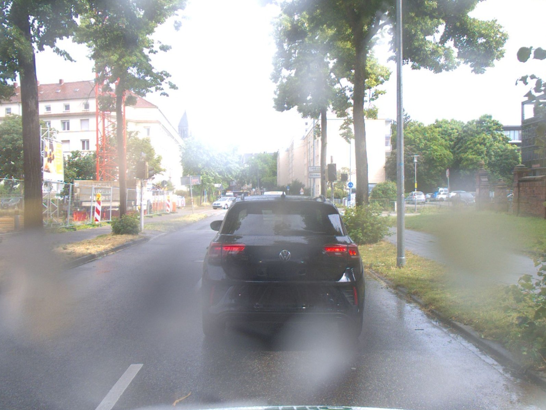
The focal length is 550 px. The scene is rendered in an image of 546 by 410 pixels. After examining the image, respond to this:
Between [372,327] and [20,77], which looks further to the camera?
[20,77]

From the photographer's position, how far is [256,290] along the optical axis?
535cm

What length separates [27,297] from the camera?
42.1 ft

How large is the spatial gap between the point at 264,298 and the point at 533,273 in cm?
306

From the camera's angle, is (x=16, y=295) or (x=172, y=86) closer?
(x=16, y=295)

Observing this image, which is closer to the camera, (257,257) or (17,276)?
(257,257)

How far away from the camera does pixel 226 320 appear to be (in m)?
5.44

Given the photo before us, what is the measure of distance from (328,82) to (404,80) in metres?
17.7

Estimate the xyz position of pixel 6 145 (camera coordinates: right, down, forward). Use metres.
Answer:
(-28.57, -6.07, 59.44)

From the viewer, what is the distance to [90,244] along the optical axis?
681 inches

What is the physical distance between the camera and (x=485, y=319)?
255 inches

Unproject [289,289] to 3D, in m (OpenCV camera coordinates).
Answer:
(0.15, 0.78, 5.35)

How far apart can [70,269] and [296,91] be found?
1909 cm

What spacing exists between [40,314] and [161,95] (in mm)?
8094

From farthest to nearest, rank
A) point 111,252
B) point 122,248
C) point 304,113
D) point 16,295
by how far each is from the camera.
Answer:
point 304,113 → point 122,248 → point 111,252 → point 16,295

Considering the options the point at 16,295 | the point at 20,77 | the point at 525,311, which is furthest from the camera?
the point at 20,77

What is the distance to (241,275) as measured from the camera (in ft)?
18.1

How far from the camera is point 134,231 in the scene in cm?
2143

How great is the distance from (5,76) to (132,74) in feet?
33.9

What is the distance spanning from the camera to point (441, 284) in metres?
9.38

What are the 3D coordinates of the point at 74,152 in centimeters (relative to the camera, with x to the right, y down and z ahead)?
(-2542, -640, 7085)

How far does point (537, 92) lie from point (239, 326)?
3710 mm

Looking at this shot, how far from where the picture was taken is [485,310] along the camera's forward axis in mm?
6862
